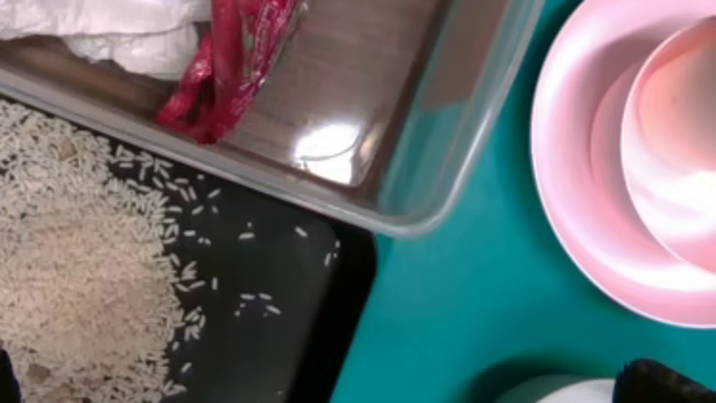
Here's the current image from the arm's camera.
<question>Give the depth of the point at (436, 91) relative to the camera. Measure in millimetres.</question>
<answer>275</answer>
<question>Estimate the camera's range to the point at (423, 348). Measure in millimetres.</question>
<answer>319</answer>
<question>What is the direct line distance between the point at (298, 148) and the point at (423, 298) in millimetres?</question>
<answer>97</answer>
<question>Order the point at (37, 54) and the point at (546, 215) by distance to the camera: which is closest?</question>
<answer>point at (37, 54)</answer>
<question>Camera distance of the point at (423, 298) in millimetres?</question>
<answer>318</answer>
